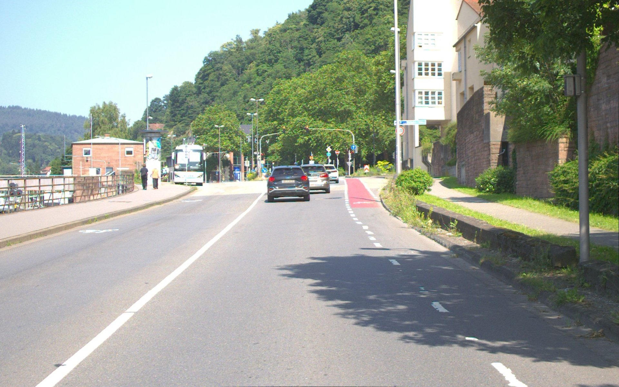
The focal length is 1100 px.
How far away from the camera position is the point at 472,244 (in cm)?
1992

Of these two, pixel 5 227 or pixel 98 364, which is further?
pixel 5 227

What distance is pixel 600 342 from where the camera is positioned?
9654 mm

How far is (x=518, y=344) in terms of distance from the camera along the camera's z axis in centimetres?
953

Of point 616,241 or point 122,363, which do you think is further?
point 616,241

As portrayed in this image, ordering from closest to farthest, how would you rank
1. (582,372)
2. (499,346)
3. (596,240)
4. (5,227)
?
(582,372)
(499,346)
(596,240)
(5,227)

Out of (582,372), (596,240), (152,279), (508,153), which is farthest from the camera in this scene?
(508,153)

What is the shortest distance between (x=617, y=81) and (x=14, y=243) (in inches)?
641

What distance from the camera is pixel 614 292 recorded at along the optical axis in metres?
11.9

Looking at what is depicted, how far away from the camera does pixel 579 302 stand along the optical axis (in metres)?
11.6

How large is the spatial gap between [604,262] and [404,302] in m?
2.40

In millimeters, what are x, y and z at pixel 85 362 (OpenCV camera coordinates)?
(-1756, 1360, 8750)

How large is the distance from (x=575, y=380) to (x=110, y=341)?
13.6ft

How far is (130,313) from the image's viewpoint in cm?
1157

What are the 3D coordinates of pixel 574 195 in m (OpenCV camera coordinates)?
(7.28, 0.15, 30.14)

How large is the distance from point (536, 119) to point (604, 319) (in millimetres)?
23175

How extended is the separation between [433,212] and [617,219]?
6162 millimetres

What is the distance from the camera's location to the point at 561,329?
34.1 ft

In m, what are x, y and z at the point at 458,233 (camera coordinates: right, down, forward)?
(3.09, 0.89, 22.57)

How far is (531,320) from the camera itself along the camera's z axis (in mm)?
10928

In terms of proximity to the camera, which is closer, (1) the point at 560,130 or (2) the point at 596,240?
(2) the point at 596,240

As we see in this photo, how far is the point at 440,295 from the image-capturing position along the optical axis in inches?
514

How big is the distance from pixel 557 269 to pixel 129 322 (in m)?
6.10
